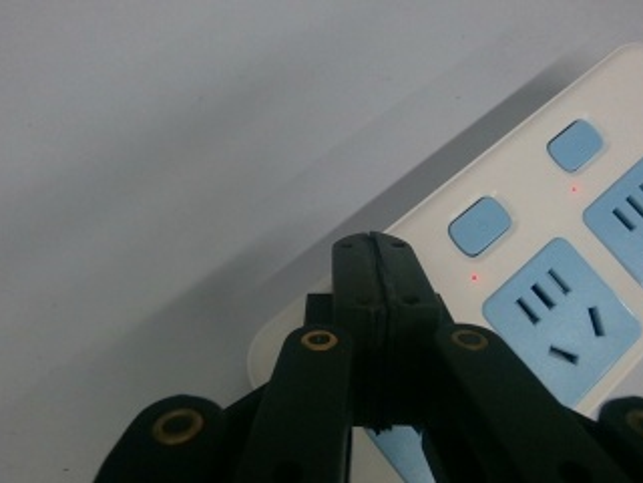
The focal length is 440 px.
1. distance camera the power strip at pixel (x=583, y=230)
roughly 12.5 cm
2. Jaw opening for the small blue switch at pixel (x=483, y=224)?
roughly 1.1 cm
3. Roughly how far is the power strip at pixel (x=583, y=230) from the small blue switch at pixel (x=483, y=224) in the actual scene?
roughly 3.0 cm
